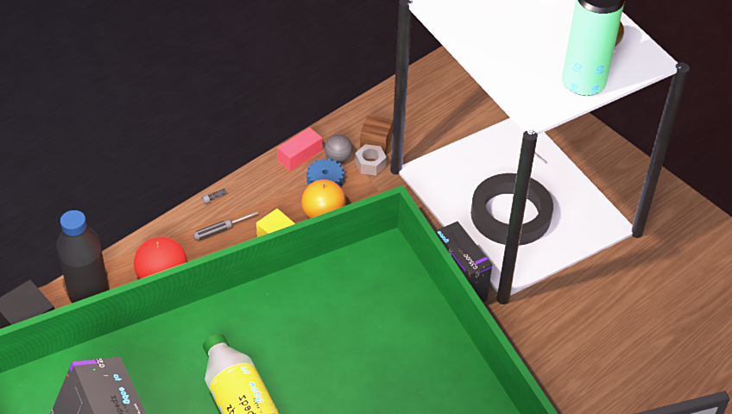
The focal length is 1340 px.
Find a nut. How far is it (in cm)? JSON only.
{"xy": [370, 153], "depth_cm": 190.5}
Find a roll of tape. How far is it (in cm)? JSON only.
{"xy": [500, 228], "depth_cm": 179.8}
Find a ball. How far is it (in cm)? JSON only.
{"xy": [338, 147], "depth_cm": 187.9}
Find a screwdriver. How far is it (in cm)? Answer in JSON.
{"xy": [217, 228], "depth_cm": 180.7}
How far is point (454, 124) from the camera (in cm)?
196.3
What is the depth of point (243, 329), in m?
1.712
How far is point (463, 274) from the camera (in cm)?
168.7
